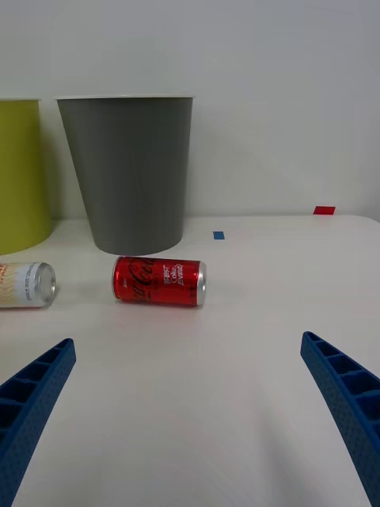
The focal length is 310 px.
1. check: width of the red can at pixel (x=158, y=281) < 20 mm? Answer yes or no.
no
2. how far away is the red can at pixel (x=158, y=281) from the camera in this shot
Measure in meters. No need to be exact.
0.35 m
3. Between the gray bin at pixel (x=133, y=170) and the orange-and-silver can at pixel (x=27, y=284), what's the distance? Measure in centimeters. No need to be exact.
20 cm
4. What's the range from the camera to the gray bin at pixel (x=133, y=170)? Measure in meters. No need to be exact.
0.43 m
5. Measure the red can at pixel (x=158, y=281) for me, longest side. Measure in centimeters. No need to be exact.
11 cm
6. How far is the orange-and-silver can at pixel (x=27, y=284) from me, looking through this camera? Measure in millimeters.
340 mm
